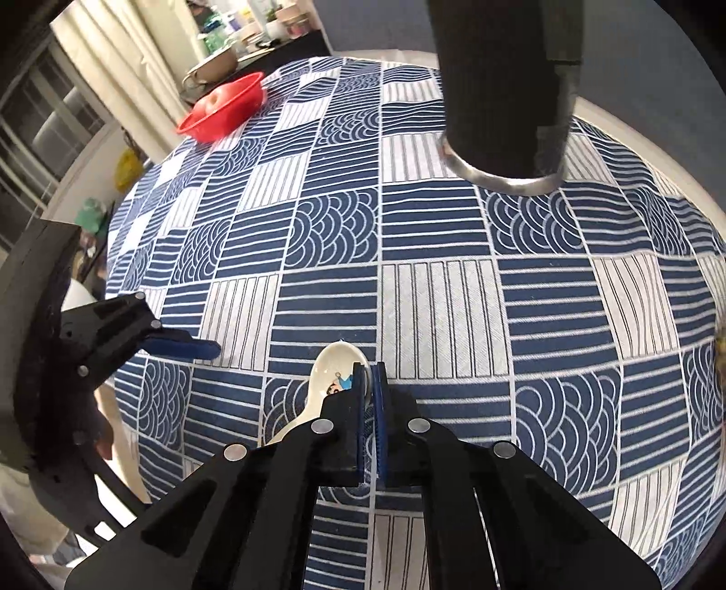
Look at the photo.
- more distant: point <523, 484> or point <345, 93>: point <345, 93>
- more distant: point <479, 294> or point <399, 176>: point <399, 176>
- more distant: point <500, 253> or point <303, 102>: point <303, 102>
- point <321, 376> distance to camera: 14.7 centimetres
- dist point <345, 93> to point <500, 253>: 31.7 centimetres
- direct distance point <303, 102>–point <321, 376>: 38.8 centimetres
